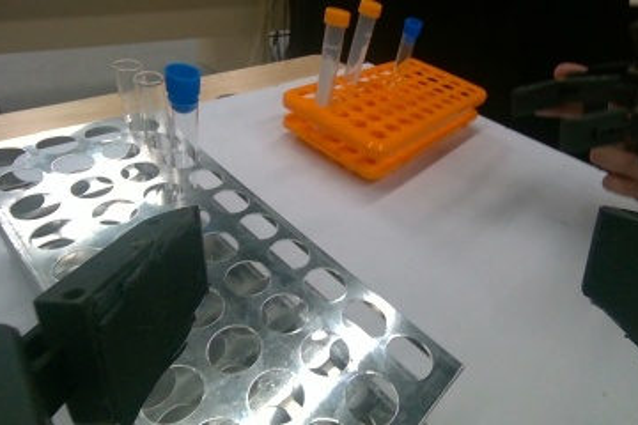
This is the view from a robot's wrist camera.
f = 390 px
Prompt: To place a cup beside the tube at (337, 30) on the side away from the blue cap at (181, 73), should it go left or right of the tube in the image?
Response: right

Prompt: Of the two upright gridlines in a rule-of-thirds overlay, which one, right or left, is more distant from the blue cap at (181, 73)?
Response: right

